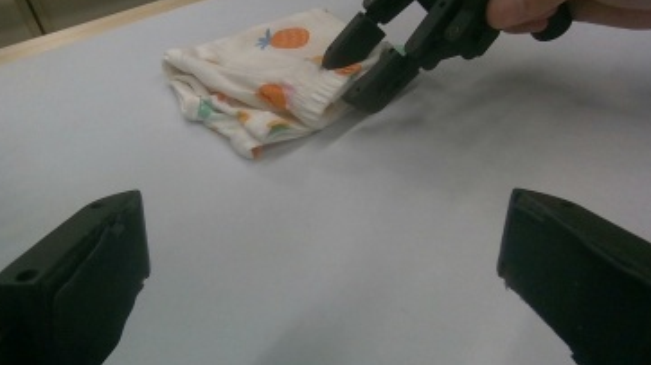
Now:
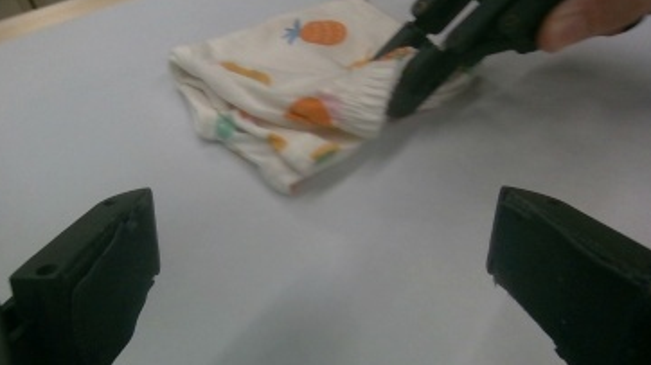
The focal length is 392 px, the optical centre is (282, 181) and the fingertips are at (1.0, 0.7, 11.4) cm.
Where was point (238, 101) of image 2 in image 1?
[218, 84]
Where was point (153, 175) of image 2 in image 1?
[148, 158]
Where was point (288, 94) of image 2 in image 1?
[260, 79]
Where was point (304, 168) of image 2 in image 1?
[262, 135]
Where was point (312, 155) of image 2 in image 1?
[268, 125]
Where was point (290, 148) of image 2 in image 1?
[253, 121]
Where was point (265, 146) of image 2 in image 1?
[235, 121]
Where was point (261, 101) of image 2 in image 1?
[237, 84]
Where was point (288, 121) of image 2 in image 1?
[257, 100]
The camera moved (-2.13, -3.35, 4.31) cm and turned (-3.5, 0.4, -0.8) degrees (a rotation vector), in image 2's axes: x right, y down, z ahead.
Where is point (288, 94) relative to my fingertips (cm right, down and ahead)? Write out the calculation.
Same point in image 1: (260, 79)
Lens distortion: small
Without the rotation = (260, 79) rotated by (3.5, -0.4, 0.8) degrees = (258, 53)
Disparity in y = 53 - 94 = -41 px
Pixels from centre = 53 - 181 = -128 px
Depth = (focal length * move down - pixels from centre * move ahead) / disparity = (392 * (-3.35) - (-128) * 4.31) / (-41) = (-1313.2 - (-551.68)) / (-41) = -761.52 / (-41) = 18.6 cm
Right of the camera = (x - centre x) * depth / focal length = (288 - 282) * 18.6 / 392 = 0.3 cm
Down from the camera = (y - centre y) * depth / focal length = (94 - 181) * 18.6 / 392 = -4.1 cm
Offset = (right, down, depth) - fingertips = (0.3, -4.1, 18.6) - (1.0, 0.7, 11.4) = (-0.7, -4.8, 7.2) cm
Would the fingertips close on that exact spot? no
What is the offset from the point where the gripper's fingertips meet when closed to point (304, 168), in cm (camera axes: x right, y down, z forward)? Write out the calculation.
Same point in image 1: (262, 135)
Lens distortion: small
Without the rotation = (262, 135) rotated by (3.5, -0.4, 0.8) degrees = (260, 110)
Disparity in y = 110 - 168 = -58 px
Pixels from centre = 110 - 181 = -71 px
Depth = (focal length * move down - pixels from centre * move ahead) / disparity = (392 * (-3.35) - (-71) * 4.31) / (-58) = (-1313.2 - (-306.01)) / (-58) = -1007.19 / (-58) = 17.4 cm
Right of the camera = (x - centre x) * depth / focal length = (304 - 282) * 17.4 / 392 = 1.0 cm
Down from the camera = (y - centre y) * depth / focal length = (168 - 181) * 17.4 / 392 = -0.6 cm
Offset = (right, down, depth) - fingertips = (1.0, -0.6, 17.4) - (1.0, 0.7, 11.4) = (0.0, -1.3, 6.0) cm
Would the fingertips close on that exact spot? no
